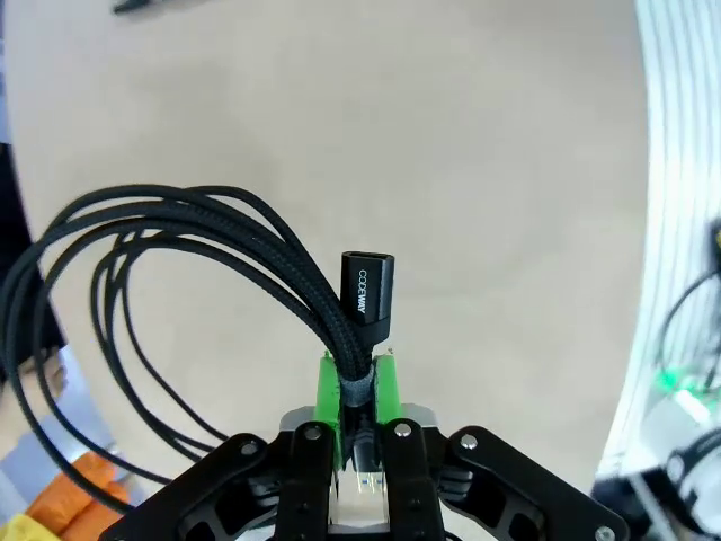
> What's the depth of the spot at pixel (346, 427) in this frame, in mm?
Estimated at 130 millimetres.
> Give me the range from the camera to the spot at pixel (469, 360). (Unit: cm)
The camera is 35.0 centimetres from the spot at pixel (469, 360).
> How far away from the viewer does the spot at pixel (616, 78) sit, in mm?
253 millimetres, roughly.
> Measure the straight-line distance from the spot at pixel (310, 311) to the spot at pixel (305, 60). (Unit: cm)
Best guess: 22.1 centimetres.
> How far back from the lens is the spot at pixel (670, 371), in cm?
Somewhere near 50.2 centimetres.
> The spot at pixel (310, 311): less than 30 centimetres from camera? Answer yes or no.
yes
